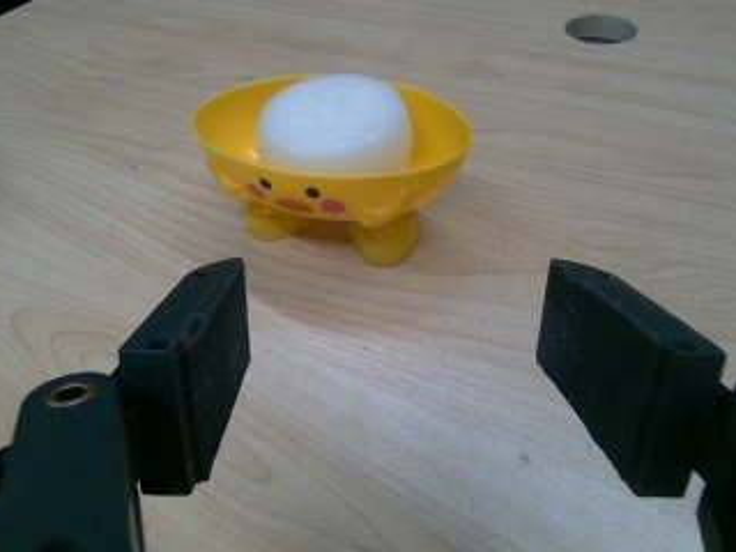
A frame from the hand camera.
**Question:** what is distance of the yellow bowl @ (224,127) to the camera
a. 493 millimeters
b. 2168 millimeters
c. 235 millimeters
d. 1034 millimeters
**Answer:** c. 235 millimeters

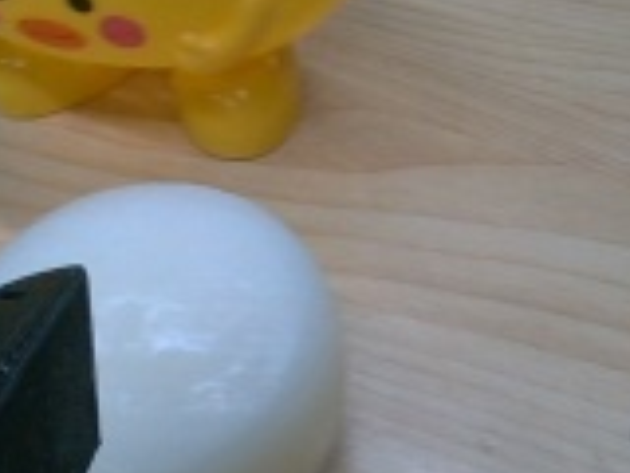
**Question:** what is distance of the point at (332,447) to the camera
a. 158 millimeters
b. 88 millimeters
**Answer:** a. 158 millimeters

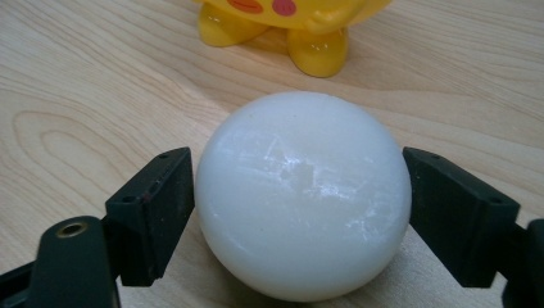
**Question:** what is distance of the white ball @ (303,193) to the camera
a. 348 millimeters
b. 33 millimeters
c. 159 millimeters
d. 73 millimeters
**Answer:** d. 73 millimeters

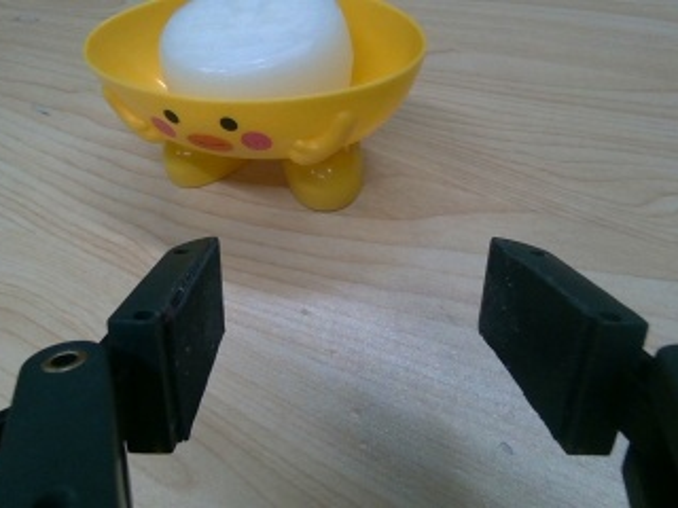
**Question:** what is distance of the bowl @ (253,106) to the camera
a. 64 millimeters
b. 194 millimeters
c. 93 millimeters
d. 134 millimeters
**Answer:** d. 134 millimeters

